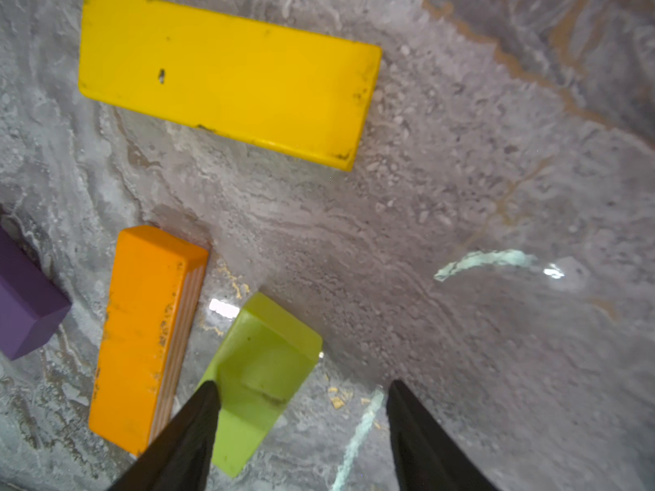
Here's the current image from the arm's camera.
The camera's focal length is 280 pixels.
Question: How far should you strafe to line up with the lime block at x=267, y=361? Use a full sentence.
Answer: Taken left-right from the claw, the lime block at x=267, y=361 is located 11 millimetres left.

